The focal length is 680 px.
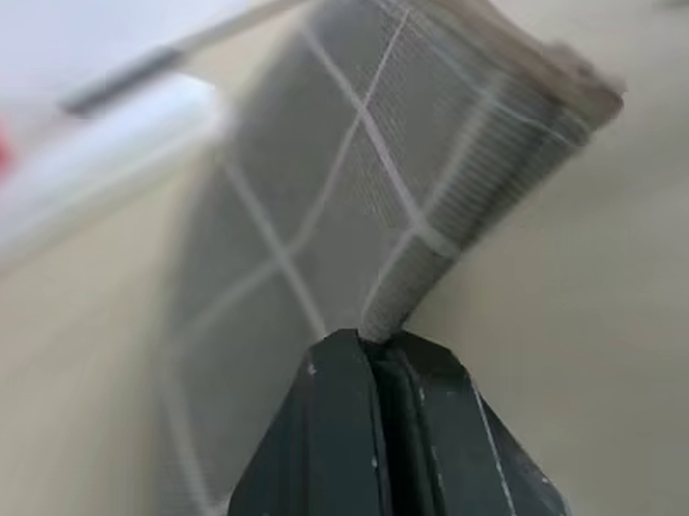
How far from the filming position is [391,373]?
0.256 feet

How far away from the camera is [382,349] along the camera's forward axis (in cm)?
8.2

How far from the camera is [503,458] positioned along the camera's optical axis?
65 mm

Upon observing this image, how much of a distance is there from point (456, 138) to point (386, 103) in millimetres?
34

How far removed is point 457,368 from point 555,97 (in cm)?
3.3

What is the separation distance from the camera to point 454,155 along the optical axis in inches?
3.38

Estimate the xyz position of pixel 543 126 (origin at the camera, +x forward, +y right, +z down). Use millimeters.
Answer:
(78, 23, -15)

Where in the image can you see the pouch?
(358, 174)

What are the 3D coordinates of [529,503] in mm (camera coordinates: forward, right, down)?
(61, 17, 23)

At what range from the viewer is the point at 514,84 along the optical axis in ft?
0.263

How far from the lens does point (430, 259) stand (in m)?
0.086

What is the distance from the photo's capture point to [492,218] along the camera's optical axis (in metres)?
0.086

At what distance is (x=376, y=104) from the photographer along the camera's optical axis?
12.2 centimetres
